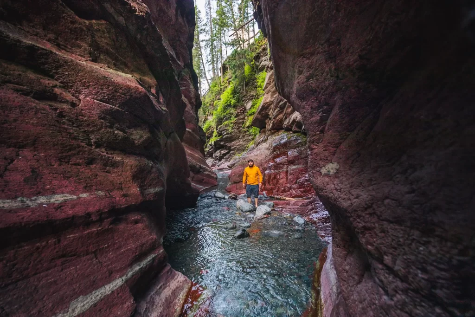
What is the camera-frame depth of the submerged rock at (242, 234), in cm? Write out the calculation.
Edges: (233, 236), (248, 233)
Real size across the line of sight: about 40.1 cm
Size in the image = sqrt((248 - 233)^2 + (236 - 233)^2) = 15 px
Focal length: about 180 px
Depth = focal length * real size / size in the image = 180 * 40.1 / 15 = 481.2 cm
